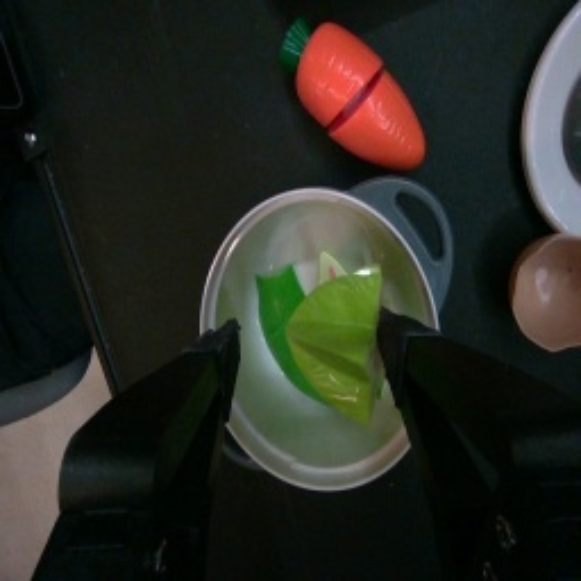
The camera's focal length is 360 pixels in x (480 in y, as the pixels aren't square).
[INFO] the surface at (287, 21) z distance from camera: 9.7 inches
